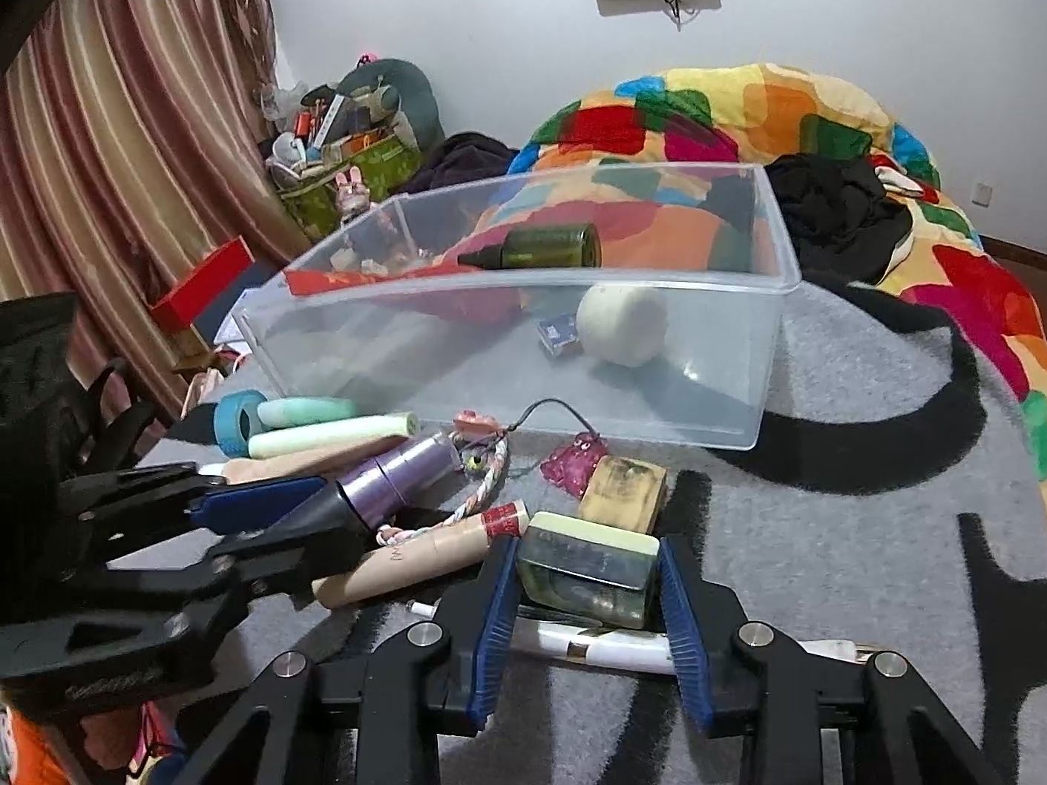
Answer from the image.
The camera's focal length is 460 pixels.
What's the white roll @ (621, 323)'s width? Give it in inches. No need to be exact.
1 in
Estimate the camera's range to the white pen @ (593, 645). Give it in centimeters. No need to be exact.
11 cm
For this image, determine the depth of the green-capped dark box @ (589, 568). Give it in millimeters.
110 mm
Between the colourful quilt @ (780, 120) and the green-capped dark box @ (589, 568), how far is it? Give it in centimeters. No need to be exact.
85 cm
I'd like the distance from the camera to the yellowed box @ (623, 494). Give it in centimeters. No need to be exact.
15 cm
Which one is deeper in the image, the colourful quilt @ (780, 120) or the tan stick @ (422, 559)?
the colourful quilt
